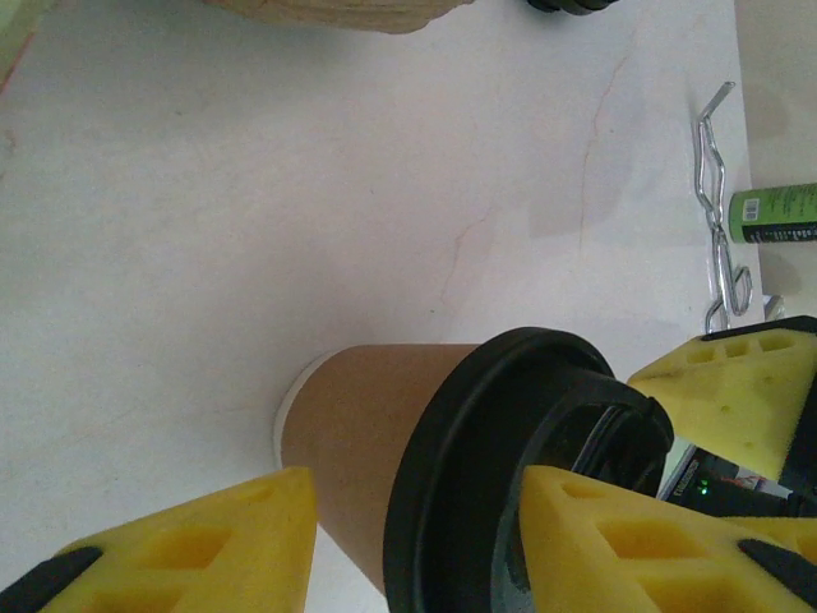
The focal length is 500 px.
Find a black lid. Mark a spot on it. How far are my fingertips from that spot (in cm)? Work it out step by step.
Where the fingertips would meet: at (417, 492), depth ≈ 9.4 cm
Black lid: at (524, 402), depth ≈ 10.7 cm
Forward = object depth - fingertip depth = 10.7 - 9.4 = 1.3 cm
Right of the fingertips ≈ 2.3 cm
Down from the fingertips ≈ -1.4 cm
Straight-line distance = √(forward² + right² + down²) = √(1.3² + 2.3² + (-1.4)²) = 3.0 cm
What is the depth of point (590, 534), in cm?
6.6
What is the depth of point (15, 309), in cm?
12.9
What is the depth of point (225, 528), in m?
0.070
